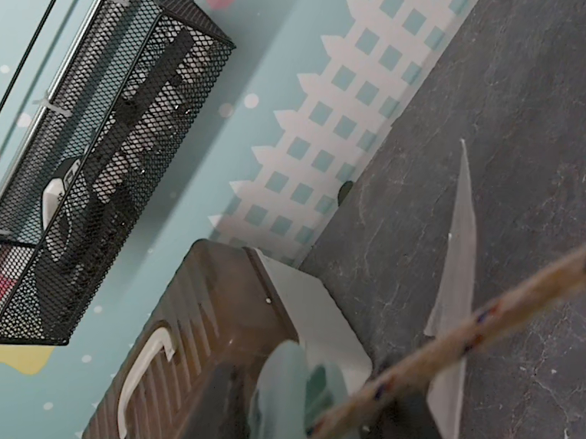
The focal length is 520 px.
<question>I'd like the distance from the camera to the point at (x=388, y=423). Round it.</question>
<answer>0.09 m.</answer>
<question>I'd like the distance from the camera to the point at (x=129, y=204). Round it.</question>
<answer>0.53 m.</answer>
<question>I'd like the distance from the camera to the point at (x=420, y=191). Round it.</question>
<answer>0.68 m.</answer>
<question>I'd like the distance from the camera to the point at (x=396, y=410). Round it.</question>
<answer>0.09 m.</answer>
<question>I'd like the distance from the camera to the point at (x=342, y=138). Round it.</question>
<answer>0.79 m.</answer>
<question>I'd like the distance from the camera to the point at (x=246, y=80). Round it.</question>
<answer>0.68 m.</answer>
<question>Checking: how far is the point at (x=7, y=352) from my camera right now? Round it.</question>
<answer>0.79 m.</answer>
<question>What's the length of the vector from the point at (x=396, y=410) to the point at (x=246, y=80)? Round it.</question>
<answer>0.63 m.</answer>
